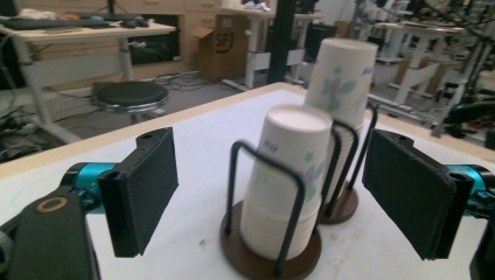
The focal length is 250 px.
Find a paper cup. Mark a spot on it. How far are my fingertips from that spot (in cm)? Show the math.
Where the fingertips would meet: at (269, 156), depth ~ 11.4 cm
Paper cup: at (341, 78), depth ~ 24.3 cm
Forward = object depth - fingertip depth = 24.3 - 11.4 = 12.9 cm
Right of the fingertips ~ 8.1 cm
Down from the fingertips ~ -6.7 cm
Straight-line distance = sqrt(forward**2 + right**2 + down**2) = sqrt(12.9**2 + 8.1**2 + (-6.7)**2) = 16.6 cm
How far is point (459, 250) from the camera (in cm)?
28.4
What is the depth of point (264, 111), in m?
0.58
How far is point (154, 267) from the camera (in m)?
0.23
